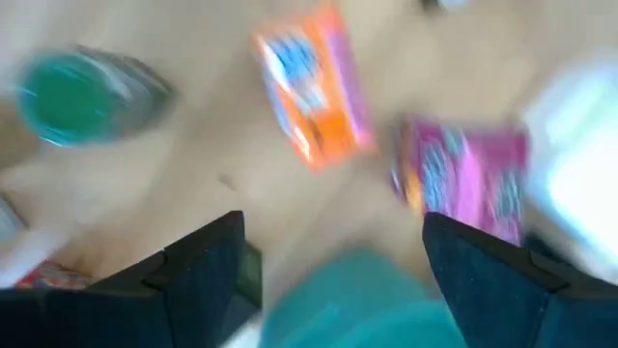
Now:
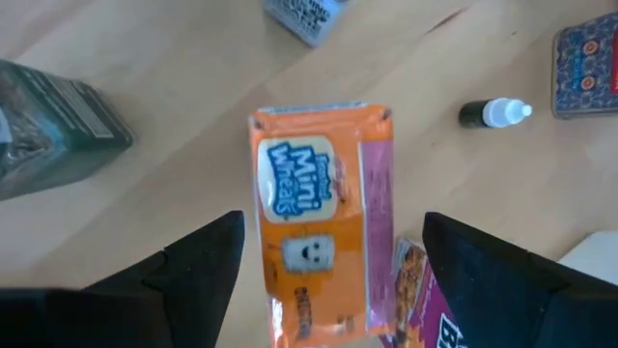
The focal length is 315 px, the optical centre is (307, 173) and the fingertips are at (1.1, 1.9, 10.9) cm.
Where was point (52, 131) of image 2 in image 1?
[143, 90]
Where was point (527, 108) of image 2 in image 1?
out of view
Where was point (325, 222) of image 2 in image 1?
[316, 83]
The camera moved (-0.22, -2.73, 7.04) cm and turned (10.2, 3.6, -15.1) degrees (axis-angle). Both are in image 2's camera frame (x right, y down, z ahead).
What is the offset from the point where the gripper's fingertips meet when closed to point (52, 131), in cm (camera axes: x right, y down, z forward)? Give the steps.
Same point in image 1: (143, 90)
Lens distortion: small
Corrected for the turn = (143, 90) rotated by (-10.2, -3.6, 15.1) degrees = (145, 104)
Shift in x = 145 - 52 = 93 px
Pixels from centre = 145 - 307 = -162 px
Depth = (focal length * move right - pixels from centre * move ahead) / shift = (315 * (-0.22) - (-162) * 7.04) / 93 = (-69.3 - (-1140.48)) / 93 = 1071.18 / 93 = 11.5 cm
Right of the camera = (x - centre x) * depth / focal length = (52 - 307) * 11.5 / 315 = -9.3 cm
Down from the camera = (y - centre y) * depth / focal length = (131 - 173) * 11.5 / 315 = -1.5 cm
From the fingertips = (right, down, depth) - fingertips = (-9.3, -1.5, 11.5) - (1.1, 1.9, 10.9) = (-10.4, -3.4, 0.6) cm
Between the fingers? no
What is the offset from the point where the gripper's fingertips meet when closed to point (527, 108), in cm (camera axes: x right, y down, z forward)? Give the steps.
Same point in image 1: out of view, so can't triangulate
Estimated depth: about 17.7 cm
Right of the camera: about 12.6 cm
Down from the camera: about -3.7 cm
From the fingertips = (right, down, depth) - fingertips = (12.6, -3.7, 17.7) - (1.1, 1.9, 10.9) = (11.5, -5.6, 6.8) cm
Between the fingers? no
